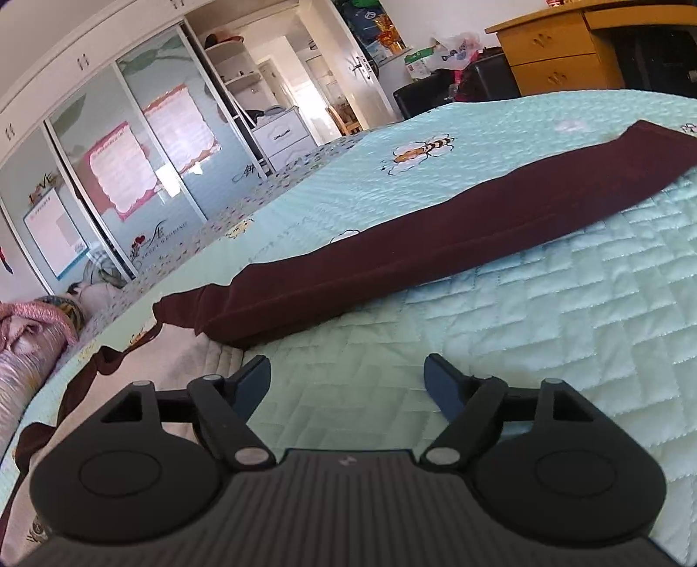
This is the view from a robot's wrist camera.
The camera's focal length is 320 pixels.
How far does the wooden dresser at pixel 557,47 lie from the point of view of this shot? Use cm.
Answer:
Maybe 71.8cm.
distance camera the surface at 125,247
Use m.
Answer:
The camera is 1.975m from the surface at 125,247.
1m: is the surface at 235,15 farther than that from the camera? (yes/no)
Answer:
Yes.
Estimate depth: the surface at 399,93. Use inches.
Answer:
Roughly 59.4in from the viewpoint.
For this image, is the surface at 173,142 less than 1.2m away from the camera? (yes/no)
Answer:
No.
